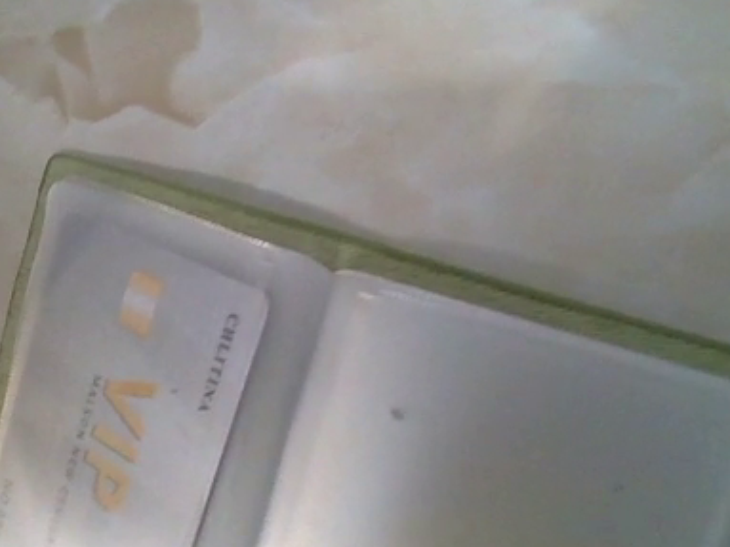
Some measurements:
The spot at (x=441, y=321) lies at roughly 0.125 metres from the camera.
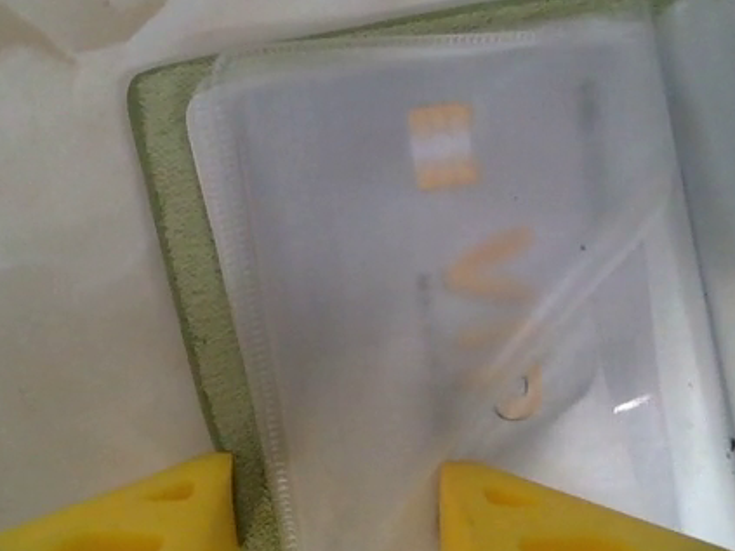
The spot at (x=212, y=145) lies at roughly 0.095 metres from the camera.
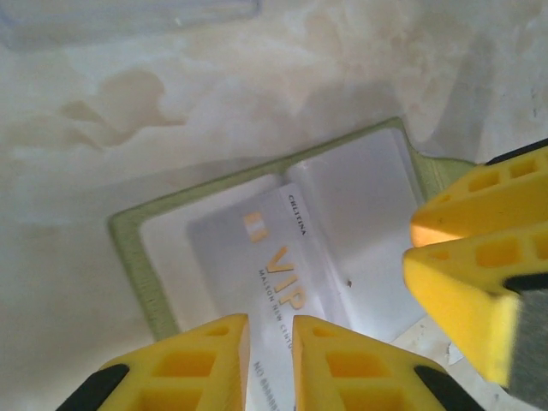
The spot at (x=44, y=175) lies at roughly 0.122 metres from the camera.
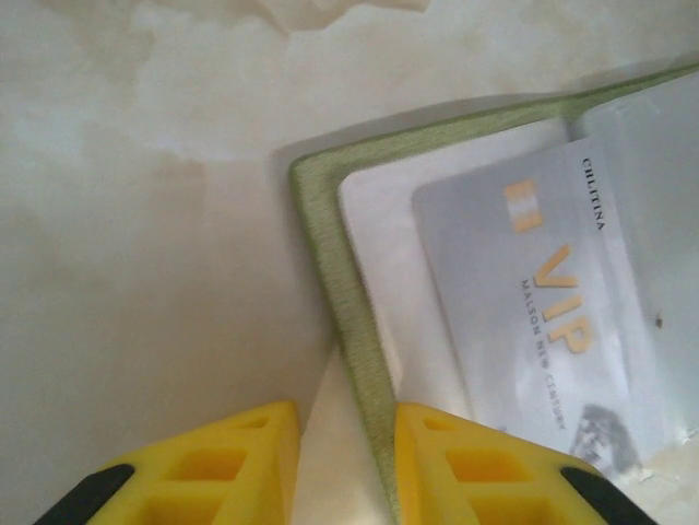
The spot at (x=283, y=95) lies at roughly 0.091 metres from the camera.
